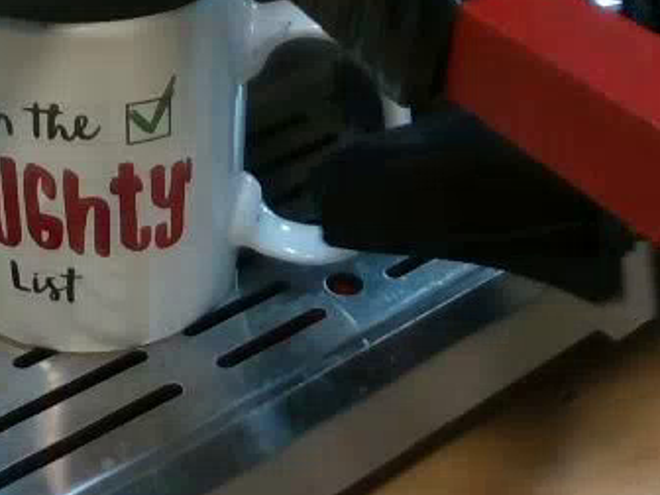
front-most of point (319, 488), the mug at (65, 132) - The mug at (65, 132)
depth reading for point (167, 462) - 283 millimetres
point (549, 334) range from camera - 362 millimetres
